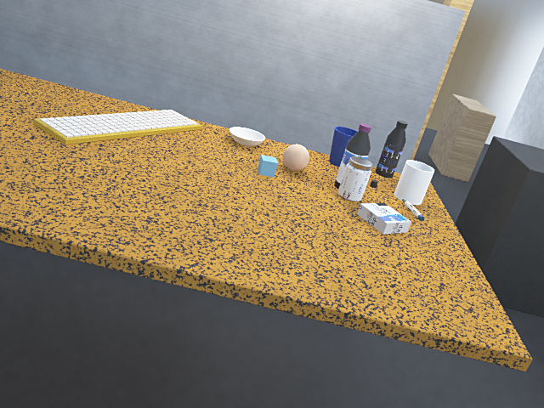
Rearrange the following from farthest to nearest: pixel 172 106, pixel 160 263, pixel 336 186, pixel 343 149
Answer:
pixel 172 106 > pixel 343 149 > pixel 336 186 > pixel 160 263

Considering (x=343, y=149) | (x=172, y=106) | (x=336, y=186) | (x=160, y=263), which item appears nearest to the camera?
(x=160, y=263)

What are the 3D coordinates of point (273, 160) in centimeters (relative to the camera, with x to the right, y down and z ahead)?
(0.3, -10.9, 136.0)

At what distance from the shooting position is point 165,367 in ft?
5.659

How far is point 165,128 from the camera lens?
1.445 metres

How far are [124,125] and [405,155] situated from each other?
1046 millimetres

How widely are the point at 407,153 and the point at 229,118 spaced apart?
0.656 meters

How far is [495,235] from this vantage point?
99.80 inches

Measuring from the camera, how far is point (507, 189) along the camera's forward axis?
8.342 feet

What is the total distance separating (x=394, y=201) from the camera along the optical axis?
4.669 ft

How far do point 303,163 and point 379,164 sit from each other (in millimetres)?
291

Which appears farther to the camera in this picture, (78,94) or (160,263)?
(78,94)

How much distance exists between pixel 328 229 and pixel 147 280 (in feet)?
3.789

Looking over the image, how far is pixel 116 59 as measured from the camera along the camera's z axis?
1.909m

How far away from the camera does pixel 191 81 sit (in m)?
1.924

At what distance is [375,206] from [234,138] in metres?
0.459

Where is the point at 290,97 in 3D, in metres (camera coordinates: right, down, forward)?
(0.064, -0.374, 1.926)

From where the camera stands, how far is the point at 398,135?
1.543 meters

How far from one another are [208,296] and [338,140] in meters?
0.909

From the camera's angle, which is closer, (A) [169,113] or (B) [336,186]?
(B) [336,186]

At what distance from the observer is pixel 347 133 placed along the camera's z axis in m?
1.593

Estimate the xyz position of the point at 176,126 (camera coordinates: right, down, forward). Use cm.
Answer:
(-25.9, -21.0, 148.4)
